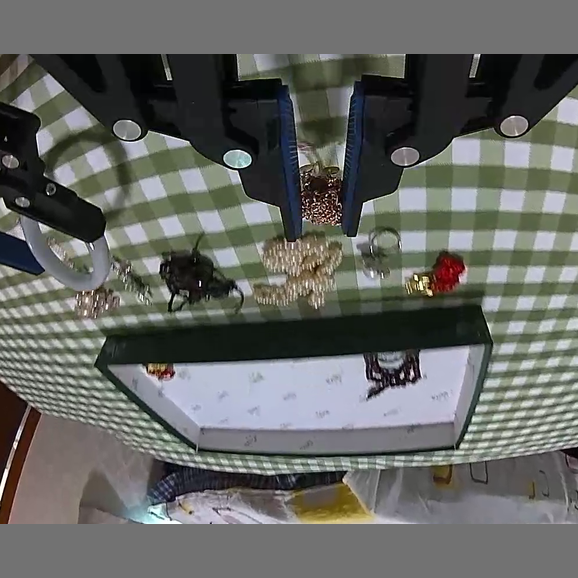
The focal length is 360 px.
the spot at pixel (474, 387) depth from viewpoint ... 10.2 inches
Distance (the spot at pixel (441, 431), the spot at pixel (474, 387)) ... 5.0 inches
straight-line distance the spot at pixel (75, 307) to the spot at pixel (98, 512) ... 63.7 inches
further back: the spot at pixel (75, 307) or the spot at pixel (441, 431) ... The spot at pixel (441, 431)
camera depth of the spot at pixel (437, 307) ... 9.2 inches
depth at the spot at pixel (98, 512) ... 50.3 inches
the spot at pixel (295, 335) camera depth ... 9.9 inches
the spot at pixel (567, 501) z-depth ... 40.4 inches
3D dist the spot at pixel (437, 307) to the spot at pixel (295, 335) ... 4.0 inches
